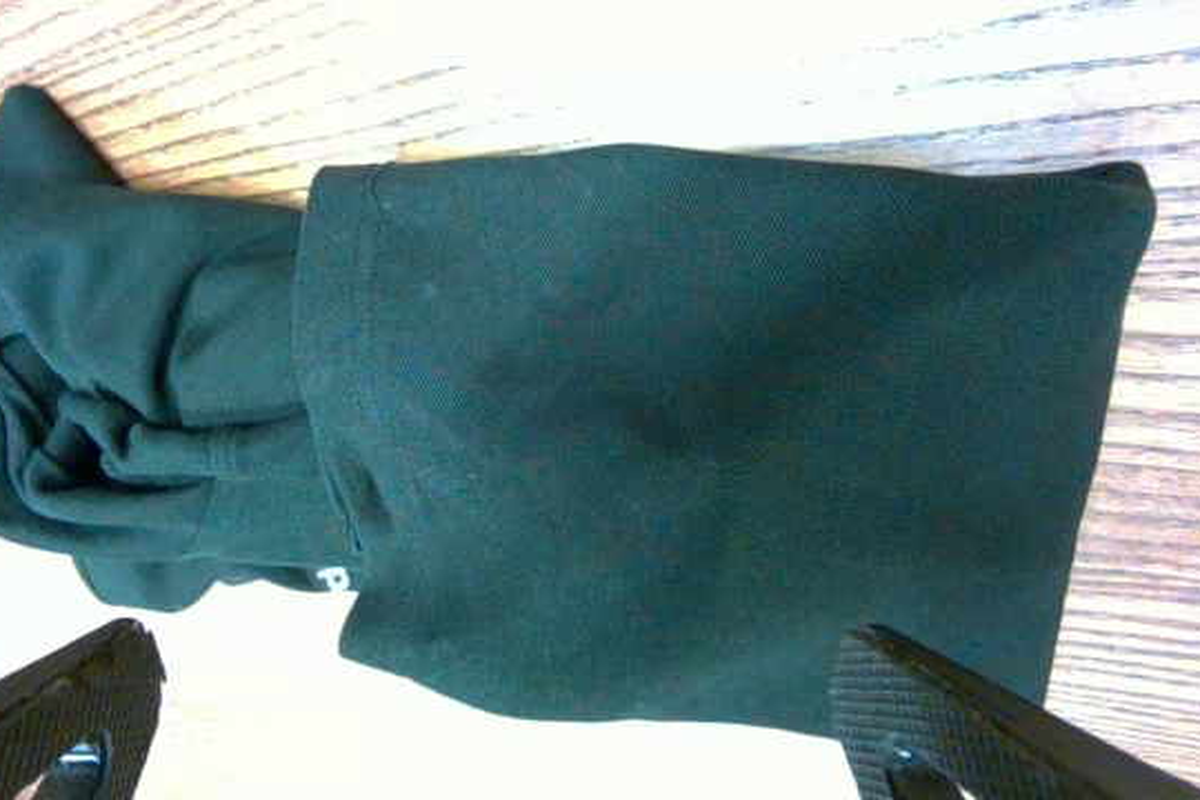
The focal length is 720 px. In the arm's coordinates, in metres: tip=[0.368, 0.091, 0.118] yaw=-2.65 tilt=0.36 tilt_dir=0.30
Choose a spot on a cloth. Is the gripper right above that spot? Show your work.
Cloth: at (696, 390)
Spot straight below the gripper: (628, 417)
Gap right in the image ≈ 0.015 m
Gap up in the image ≈ 0.007 m
Image right, in the arm's axes = (cos(yaw), sin(yaw)) = (cos(-2.65), sin(-2.65)) = (-0.882, -0.472)
Image up, in the arm's axes = (-sin(yaw), cos(yaw)) = (0.472, -0.882)
Move = gap right · image right + gap up · image up = 0.015 · (-0.882, -0.472) + 0.007 · (0.472, -0.882) = (-0.010, -0.013) m
Target = tip + move = (0.368, 0.091) + (-0.010, -0.013) = (0.358, 0.078) m
Distance to move = √((-0.010)² + (-0.013)²) = 0.016 m
Lined up (within 0.02 m)? 0.016 < 0.02, so yes
